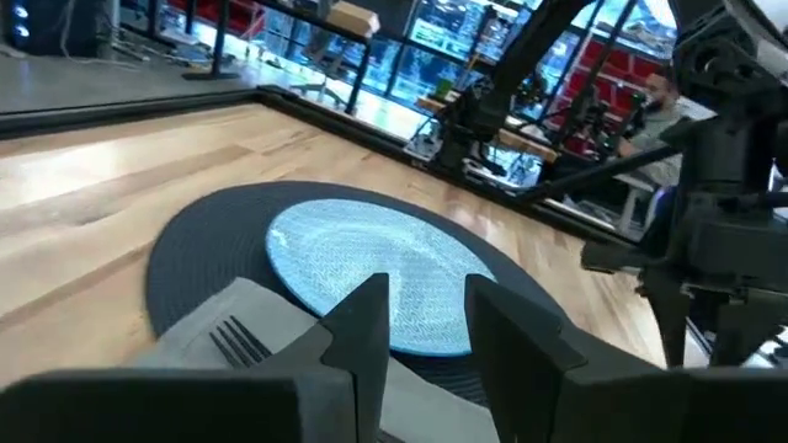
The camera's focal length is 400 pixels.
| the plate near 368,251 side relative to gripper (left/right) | left |
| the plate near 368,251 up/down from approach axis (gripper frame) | 9.4 cm down |
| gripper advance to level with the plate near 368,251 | 24.2 cm |
